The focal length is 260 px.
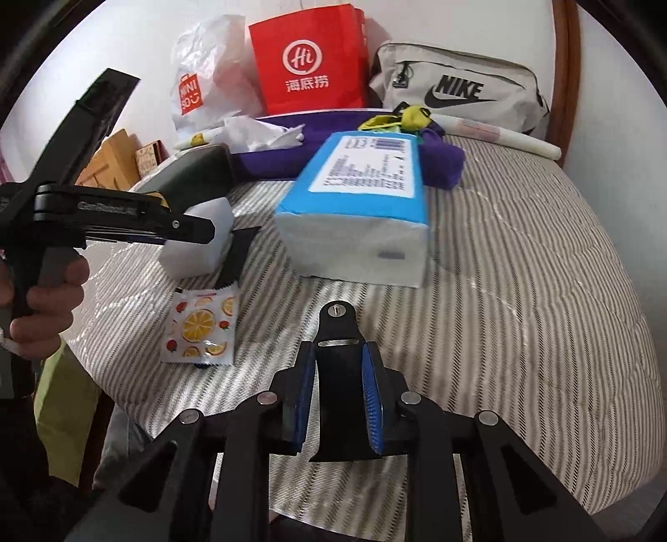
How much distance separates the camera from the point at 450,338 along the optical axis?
14.4cm

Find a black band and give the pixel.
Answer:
(339,387)

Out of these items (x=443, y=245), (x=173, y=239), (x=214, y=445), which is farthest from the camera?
(x=443, y=245)

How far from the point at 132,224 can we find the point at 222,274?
0.100 metres

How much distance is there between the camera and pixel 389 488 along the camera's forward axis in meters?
0.096

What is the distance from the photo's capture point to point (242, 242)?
0.222 m

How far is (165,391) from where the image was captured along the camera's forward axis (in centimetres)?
13.5

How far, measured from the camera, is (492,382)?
12.2 cm

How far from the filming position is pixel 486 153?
32.7cm

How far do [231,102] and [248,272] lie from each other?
0.503m

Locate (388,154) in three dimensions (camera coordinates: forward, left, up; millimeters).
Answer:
(181, -39, 101)

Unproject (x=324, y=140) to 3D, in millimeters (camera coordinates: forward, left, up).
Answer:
(368, 23, 230)

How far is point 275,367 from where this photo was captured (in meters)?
0.146

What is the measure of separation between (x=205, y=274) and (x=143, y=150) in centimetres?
96.9

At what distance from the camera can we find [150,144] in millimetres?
672

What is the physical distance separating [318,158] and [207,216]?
0.111 metres

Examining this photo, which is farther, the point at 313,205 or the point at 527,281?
the point at 527,281

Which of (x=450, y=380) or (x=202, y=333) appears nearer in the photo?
(x=450, y=380)
